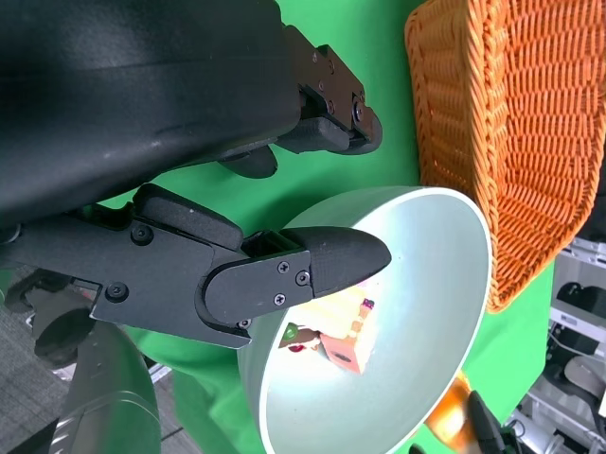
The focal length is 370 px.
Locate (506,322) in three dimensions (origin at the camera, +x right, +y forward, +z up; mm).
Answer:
(303, 568, -145)

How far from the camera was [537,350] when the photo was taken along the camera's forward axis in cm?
70.0

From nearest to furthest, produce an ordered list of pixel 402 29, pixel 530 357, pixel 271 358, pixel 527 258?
pixel 271 358 < pixel 402 29 < pixel 527 258 < pixel 530 357

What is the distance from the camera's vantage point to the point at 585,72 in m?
0.32

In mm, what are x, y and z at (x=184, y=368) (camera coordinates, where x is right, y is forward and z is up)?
(-85, 249, -94)

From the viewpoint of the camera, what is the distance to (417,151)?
33.1 cm

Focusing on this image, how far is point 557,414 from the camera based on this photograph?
113.40 inches

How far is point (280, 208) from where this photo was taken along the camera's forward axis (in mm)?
265

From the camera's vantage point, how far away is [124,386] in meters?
0.43

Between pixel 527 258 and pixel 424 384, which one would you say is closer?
pixel 424 384

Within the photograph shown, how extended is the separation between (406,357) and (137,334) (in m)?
0.22

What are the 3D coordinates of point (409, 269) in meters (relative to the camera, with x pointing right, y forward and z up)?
(0.086, 0.320, -0.035)

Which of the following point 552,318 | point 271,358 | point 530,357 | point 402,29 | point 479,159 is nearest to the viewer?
point 271,358

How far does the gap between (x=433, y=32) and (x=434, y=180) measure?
121 mm

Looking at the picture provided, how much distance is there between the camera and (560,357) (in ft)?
5.77

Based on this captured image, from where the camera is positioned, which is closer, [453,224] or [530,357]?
[453,224]

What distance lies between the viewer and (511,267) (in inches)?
14.24

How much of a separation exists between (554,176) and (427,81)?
0.666 feet

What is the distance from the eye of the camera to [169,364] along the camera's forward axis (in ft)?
0.81

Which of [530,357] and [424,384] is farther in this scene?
[530,357]

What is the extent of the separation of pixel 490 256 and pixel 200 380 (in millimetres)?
225

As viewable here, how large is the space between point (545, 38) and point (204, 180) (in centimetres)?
32.2

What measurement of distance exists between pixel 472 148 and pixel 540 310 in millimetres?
536
